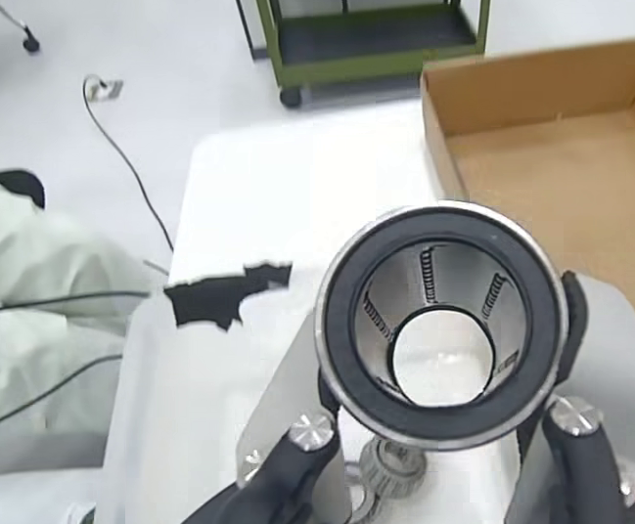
**Would the spot at (212, 7) be farther from the viewpoint than the spot at (90, 415)?**
Yes.

**What distance separates the spot at (13, 88) from the camera?**
About 2.01 m.

**Is it the spot at (73, 69) or the spot at (555, 342) that's farther from the camera?**
The spot at (73, 69).

**the depth at the spot at (37, 147)?**
About 1.70 m.

**How far back from the lens is the spot at (143, 484)?**
About 0.29 m.

**What's the length of the vector from the spot at (143, 484) to the spot at (212, 7)?**
About 2.25 m.

